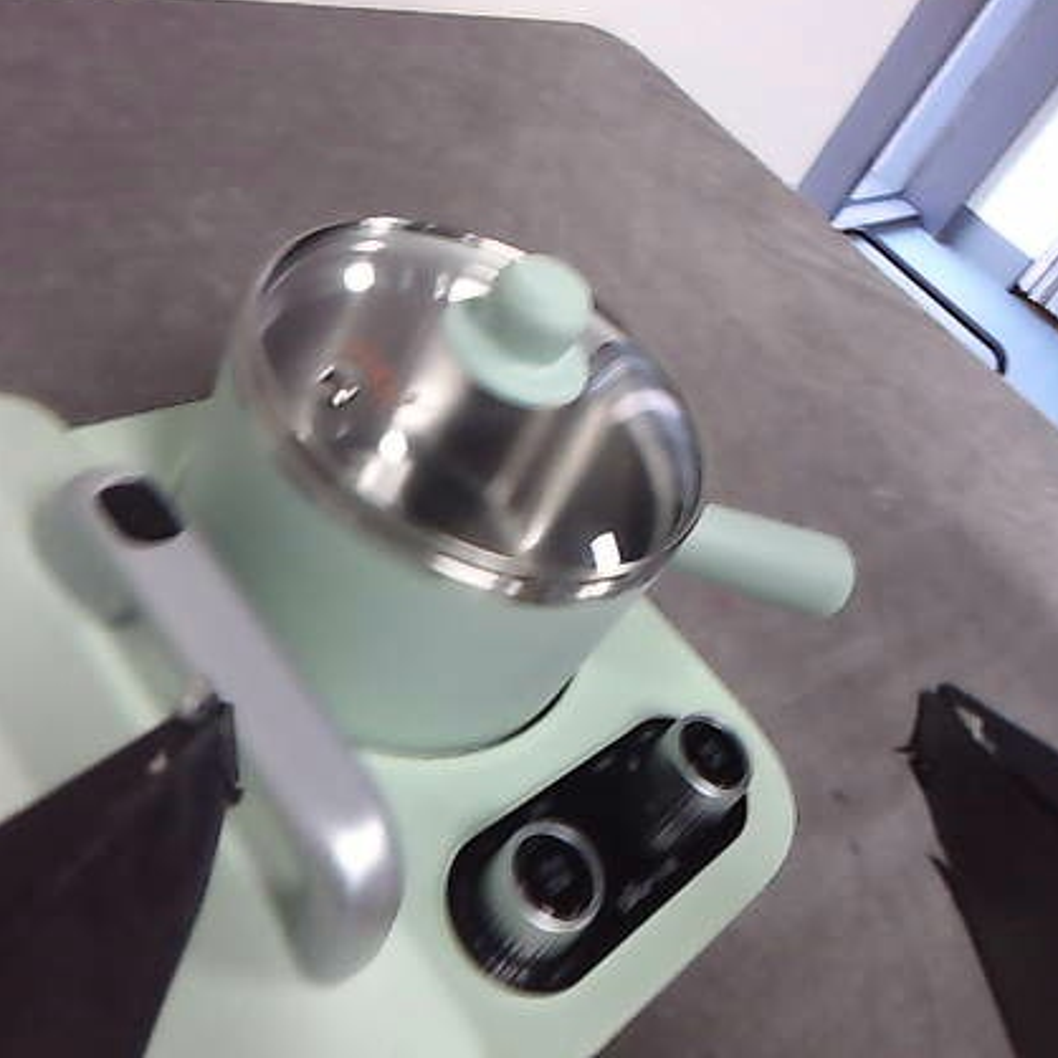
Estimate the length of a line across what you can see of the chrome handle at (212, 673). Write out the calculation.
Real size ≈ 13.8 cm
Endpoints: (86, 473), (381, 942)
Apparent size = √((381 - 86)² + (942 - 473)²) = 554 px
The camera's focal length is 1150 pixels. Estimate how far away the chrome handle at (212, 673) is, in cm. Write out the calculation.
Depth = focal length × real size / apparent size = 1150 × 13.8 / 554 = 28.6 cm
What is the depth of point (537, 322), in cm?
33.9
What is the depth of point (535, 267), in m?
0.348
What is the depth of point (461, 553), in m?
0.307
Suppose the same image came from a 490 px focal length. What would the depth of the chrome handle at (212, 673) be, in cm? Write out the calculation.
Depth = focal length × real size / apparent size = 490 × 13.8 / 554 = 12.2 cm
